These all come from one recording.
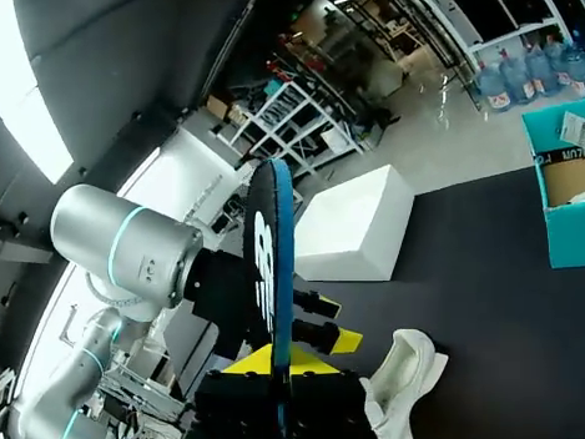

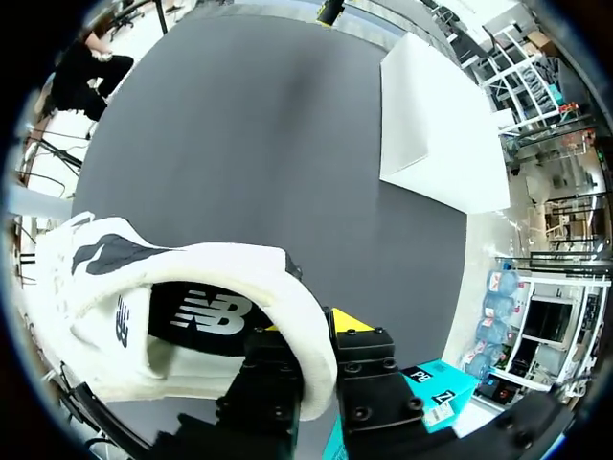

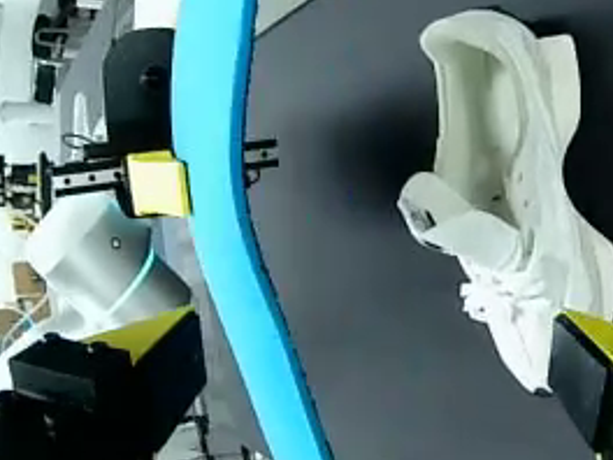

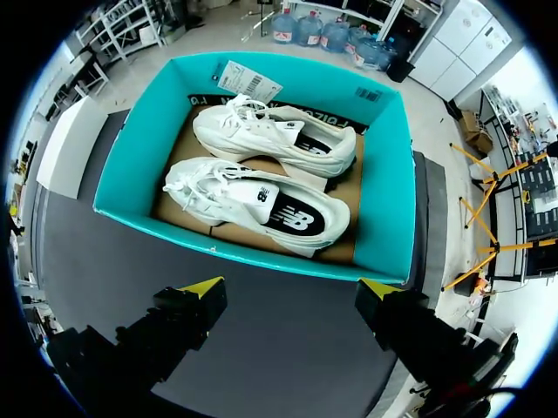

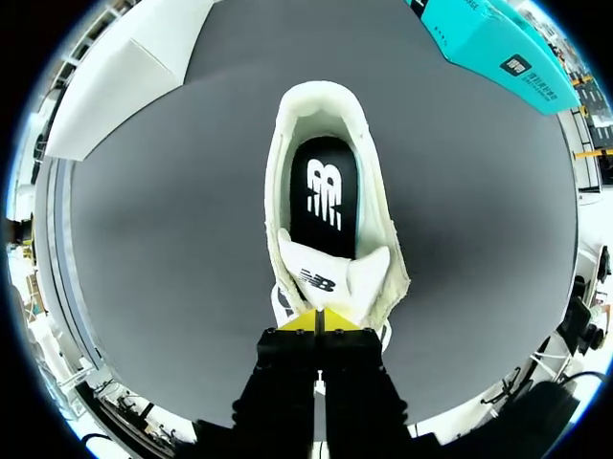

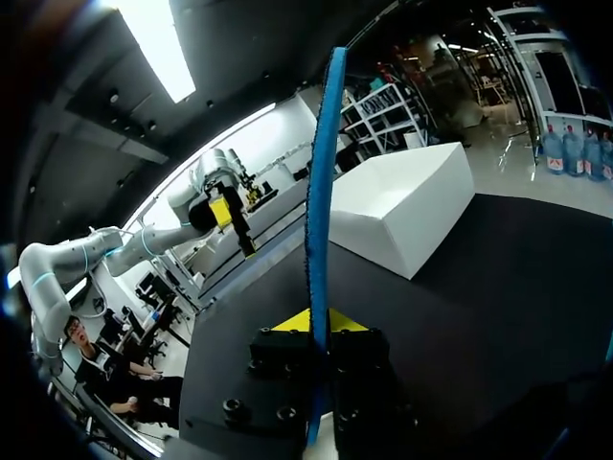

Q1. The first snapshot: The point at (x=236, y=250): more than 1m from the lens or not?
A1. yes

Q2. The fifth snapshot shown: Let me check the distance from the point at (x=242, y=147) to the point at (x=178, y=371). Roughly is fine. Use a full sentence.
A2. A string stretched from the point at (x=242, y=147) to the point at (x=178, y=371) would measure 0.4m.

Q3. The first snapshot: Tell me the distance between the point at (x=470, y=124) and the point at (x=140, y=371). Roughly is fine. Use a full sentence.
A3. Going straight from the point at (x=470, y=124) to the point at (x=140, y=371) covers 5.6m.

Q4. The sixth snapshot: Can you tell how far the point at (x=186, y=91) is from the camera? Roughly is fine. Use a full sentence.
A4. The estimated depth of the point at (x=186, y=91) from the camera is 1.4m.

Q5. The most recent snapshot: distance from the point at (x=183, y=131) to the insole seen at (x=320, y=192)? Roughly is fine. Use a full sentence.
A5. Going straight from the point at (x=183, y=131) to the insole seen at (x=320, y=192) covers 5.2m.

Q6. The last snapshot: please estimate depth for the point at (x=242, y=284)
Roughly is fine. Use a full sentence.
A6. The estimated depth of the point at (x=242, y=284) from the camera is 0.8m.

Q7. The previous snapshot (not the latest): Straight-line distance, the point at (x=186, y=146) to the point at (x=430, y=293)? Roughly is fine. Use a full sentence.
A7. The direct distance between the point at (x=186, y=146) and the point at (x=430, y=293) works out to 0.4m.

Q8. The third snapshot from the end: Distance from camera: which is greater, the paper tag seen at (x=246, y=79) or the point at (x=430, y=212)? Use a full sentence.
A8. From the camera's viewpoint, the farther of the paper tag seen at (x=246, y=79) and the point at (x=430, y=212) is the point at (x=430, y=212).

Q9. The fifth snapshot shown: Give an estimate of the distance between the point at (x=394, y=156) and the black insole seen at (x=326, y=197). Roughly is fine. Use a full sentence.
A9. Measured point to point, the point at (x=394, y=156) and the black insole seen at (x=326, y=197) are 0.1m apart.

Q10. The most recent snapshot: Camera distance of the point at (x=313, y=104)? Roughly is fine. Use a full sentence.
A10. Measured from the camera, the point at (x=313, y=104) is 4.2m away.

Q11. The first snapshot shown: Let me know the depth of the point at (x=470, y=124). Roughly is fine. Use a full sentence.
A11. Relative to the camera, the point at (x=470, y=124) sits at a depth of 2.0m.

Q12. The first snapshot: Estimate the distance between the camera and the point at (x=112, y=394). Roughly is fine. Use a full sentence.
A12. The point at (x=112, y=394) lies at roughly 1.3m from the camera.

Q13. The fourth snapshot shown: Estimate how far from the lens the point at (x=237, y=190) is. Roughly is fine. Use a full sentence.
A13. The picture puts the point at (x=237, y=190) at a depth of 0.2m.

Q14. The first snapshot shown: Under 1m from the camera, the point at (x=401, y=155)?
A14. no

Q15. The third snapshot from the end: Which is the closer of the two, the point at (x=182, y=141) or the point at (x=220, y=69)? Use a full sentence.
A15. The nearer to the camera, of the point at (x=182, y=141) and the point at (x=220, y=69), is the point at (x=220, y=69).

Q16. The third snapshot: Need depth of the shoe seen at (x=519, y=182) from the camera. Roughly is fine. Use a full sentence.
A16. Relative to the camera, the shoe seen at (x=519, y=182) sits at a depth of 0.3m.

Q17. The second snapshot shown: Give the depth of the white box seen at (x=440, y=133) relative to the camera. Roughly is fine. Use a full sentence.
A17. The depth of the white box seen at (x=440, y=133) is 0.2m.

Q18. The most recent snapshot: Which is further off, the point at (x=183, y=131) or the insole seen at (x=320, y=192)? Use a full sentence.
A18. In terms of distance to the camera, between the point at (x=183, y=131) and the insole seen at (x=320, y=192) the larger belongs to the point at (x=183, y=131).

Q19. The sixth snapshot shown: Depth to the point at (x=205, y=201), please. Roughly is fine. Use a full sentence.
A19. Relative to the camera, the point at (x=205, y=201) sits at a depth of 0.3m.

